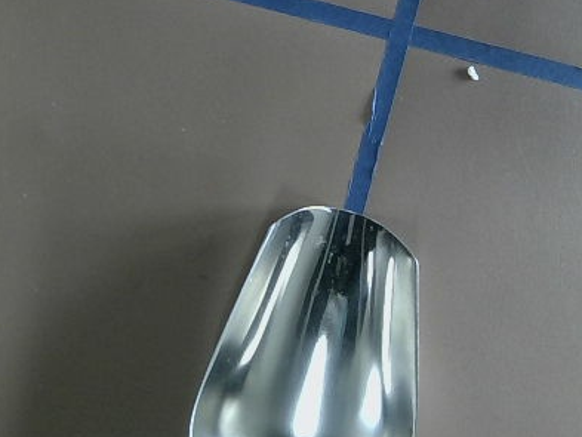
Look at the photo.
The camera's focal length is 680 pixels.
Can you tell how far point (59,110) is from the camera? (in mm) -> 331
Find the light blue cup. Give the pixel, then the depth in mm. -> No light blue cup visible.
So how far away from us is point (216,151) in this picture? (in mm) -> 332
